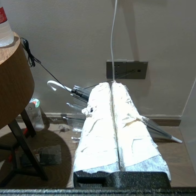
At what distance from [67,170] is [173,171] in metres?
0.495

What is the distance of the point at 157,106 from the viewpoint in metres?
0.923

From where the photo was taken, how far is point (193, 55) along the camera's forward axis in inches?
27.95

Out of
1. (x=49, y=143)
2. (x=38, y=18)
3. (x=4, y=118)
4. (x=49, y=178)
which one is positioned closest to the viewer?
(x=4, y=118)

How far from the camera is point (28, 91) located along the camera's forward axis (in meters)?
0.516

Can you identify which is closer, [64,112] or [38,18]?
[38,18]

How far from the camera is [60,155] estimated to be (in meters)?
0.886

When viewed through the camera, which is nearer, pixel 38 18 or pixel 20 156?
pixel 38 18

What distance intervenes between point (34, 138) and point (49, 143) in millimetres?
102

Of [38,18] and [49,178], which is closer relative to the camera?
[38,18]

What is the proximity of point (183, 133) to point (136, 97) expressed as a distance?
31.3 centimetres

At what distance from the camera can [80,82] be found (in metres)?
0.846

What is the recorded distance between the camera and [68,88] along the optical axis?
833 millimetres

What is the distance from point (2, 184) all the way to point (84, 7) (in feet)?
2.651

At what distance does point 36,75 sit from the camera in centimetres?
84.3

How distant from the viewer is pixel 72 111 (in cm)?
100.5

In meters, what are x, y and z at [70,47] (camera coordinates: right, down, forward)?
(-0.114, -0.209, 0.724)

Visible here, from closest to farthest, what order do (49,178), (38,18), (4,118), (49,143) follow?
(4,118), (38,18), (49,178), (49,143)

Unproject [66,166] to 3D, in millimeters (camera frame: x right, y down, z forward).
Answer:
(-153, 332, 842)

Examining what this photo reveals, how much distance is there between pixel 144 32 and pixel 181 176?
0.643 metres

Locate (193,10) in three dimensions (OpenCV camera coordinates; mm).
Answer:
(324, -299, 601)

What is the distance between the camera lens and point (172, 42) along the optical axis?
682mm

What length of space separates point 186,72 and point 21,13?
709mm
